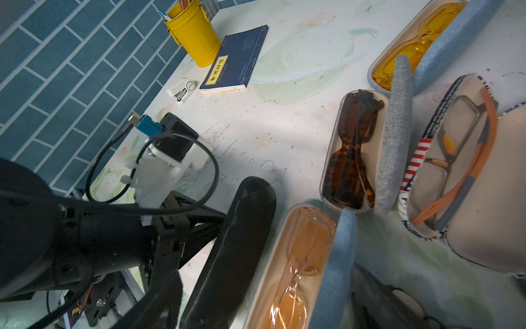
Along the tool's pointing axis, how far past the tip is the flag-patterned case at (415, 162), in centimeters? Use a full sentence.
Looking down the gripper's axis, the fingertips are behind the flag-patterned case at (415, 162) by 9.0 centimeters.

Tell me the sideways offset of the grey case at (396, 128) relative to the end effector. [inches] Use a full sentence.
With respect to the gripper tips, the lateral displacement of the grey case at (396, 128) is 4.3 inches right.

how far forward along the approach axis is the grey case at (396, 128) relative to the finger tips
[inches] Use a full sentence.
The fingertips would draw even with the grey case at (396, 128) after a forward move of 3.7 inches.

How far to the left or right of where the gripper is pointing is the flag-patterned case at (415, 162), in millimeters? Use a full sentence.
For the fingers to line up with the flag-patterned case at (415, 162), the hand should shift 135 millimeters right.

